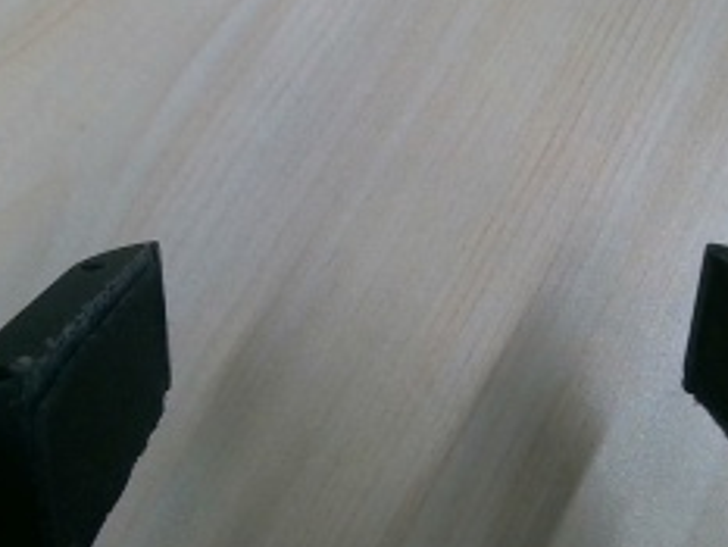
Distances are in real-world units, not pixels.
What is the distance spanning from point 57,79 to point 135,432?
0.284ft

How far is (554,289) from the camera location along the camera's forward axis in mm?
130

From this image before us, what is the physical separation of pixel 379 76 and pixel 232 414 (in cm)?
7.3

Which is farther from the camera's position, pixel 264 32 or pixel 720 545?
pixel 264 32

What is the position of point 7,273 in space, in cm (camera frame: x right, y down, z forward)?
(-6.7, 0.0, 12.7)

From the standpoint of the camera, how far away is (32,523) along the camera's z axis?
0.07 metres

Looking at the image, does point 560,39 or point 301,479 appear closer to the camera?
point 301,479

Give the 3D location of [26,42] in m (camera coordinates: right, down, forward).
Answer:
(-0.070, -0.048, 0.139)

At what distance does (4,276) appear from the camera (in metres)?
0.13

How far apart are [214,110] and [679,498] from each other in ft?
0.37

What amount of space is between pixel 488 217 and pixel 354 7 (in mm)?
54

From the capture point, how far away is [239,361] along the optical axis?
4.92 inches

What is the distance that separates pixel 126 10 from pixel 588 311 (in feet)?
0.37

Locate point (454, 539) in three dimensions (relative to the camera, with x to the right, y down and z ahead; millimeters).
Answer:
(16, 46, 119)

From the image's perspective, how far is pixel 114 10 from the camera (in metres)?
0.14

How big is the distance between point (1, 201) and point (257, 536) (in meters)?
0.08

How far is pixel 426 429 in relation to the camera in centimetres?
12.3

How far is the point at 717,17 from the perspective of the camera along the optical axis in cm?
14.6

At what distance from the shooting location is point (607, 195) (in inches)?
5.30

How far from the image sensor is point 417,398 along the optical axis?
124 millimetres
